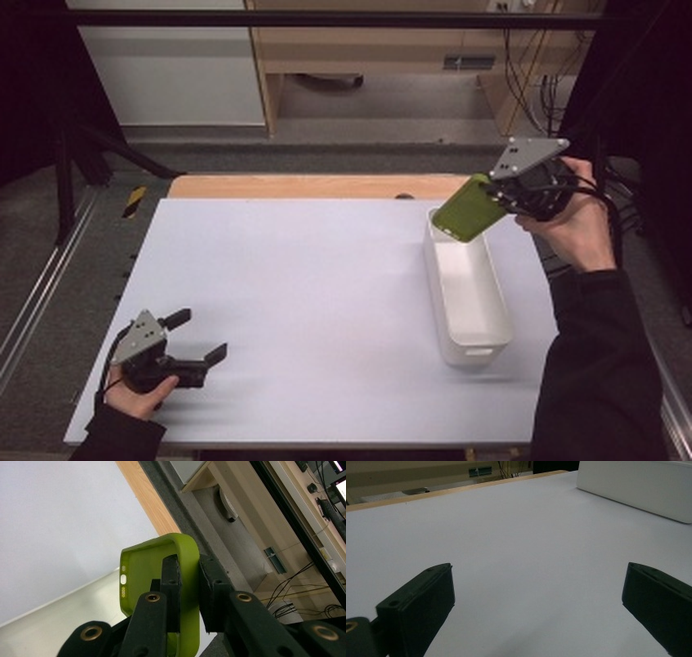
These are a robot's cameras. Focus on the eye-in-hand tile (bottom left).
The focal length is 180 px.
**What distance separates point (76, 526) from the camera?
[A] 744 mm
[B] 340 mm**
B

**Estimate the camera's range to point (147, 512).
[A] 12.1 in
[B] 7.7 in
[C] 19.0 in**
C

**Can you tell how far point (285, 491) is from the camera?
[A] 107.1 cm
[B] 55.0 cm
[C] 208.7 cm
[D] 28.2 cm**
A

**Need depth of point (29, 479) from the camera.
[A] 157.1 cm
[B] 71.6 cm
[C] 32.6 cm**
C

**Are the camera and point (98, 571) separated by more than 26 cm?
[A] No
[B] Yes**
B

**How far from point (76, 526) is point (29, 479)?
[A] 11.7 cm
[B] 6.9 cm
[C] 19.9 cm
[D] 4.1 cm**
A

